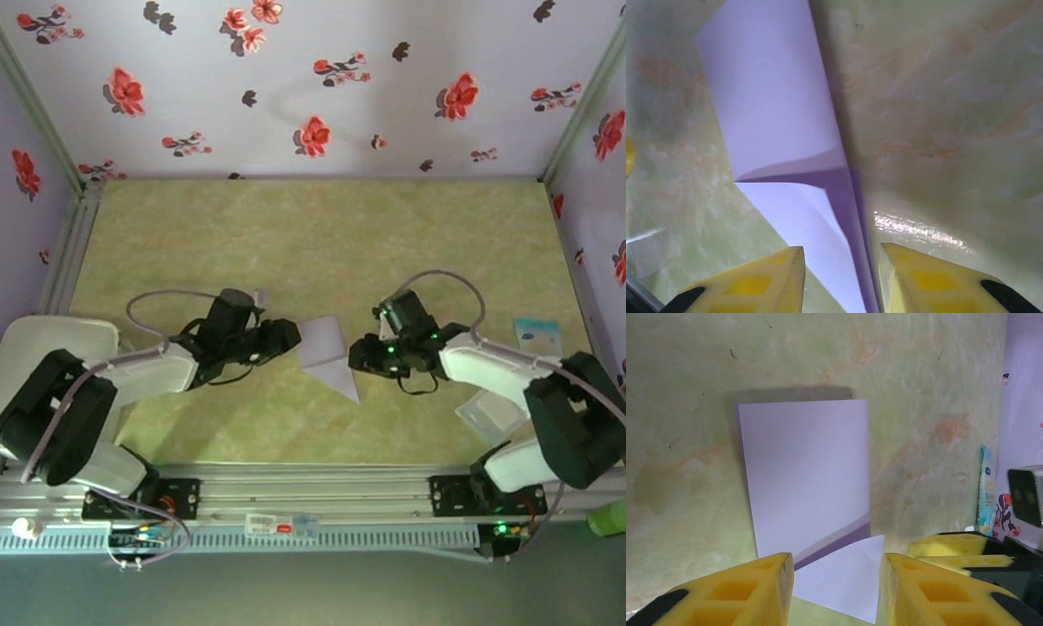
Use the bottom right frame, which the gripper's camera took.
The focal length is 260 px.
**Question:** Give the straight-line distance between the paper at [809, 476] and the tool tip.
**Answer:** 7.9 cm

